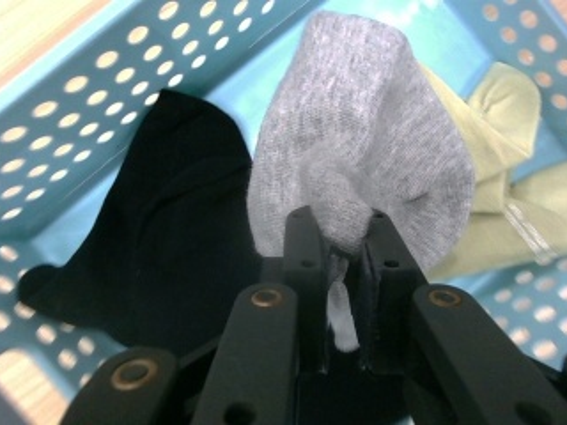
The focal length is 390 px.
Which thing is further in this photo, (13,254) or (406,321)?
(13,254)

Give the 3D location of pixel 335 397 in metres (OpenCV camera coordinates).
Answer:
(0.027, 0.095, 0.197)

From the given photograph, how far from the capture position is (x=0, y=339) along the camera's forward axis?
15.9 centimetres

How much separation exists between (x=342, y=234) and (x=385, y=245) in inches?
0.48

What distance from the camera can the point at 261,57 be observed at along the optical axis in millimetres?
214

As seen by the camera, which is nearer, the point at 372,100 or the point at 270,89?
the point at 372,100

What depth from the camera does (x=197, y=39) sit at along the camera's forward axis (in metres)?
0.178

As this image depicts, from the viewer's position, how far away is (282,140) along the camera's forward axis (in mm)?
107

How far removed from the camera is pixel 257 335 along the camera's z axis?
6.2 centimetres

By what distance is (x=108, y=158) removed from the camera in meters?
0.211

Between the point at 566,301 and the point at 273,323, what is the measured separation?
160 millimetres

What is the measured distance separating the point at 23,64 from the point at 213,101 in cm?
10.2

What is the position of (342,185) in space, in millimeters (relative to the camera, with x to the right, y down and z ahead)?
(15, -7, 97)

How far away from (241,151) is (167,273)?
0.075 meters

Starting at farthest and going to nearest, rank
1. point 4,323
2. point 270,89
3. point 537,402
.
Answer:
point 270,89
point 4,323
point 537,402

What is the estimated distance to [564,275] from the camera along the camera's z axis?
0.577ft

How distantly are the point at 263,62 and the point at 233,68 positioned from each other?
1.7 centimetres

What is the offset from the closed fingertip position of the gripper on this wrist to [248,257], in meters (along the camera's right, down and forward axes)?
(-0.032, 0.016, 0.093)

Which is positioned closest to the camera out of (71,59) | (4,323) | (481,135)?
(71,59)

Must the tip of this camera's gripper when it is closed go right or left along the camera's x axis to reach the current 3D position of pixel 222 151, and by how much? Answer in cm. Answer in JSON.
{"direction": "left", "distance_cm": 4.6}

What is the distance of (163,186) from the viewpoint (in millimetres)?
197

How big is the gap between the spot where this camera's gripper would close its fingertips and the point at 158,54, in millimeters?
116

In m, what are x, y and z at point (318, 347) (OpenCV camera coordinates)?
(0.007, 0.029, 0.081)

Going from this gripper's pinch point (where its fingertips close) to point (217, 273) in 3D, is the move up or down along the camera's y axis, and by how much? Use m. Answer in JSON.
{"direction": "down", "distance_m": 0.025}

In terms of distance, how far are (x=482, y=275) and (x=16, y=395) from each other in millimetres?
270

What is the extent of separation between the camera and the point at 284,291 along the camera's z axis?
2.88 inches

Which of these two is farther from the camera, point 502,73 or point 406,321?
point 502,73
